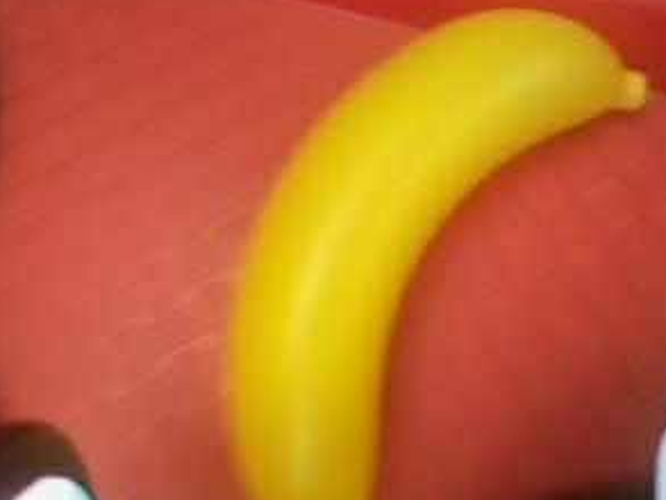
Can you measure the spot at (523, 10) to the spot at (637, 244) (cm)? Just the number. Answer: 4.4
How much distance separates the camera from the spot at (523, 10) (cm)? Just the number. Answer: 11.8
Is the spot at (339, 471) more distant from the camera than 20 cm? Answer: No.
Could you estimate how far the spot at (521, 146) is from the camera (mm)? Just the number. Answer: 117
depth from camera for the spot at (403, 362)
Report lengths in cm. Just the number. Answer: 12.6
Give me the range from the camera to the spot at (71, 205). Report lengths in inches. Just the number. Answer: 5.4
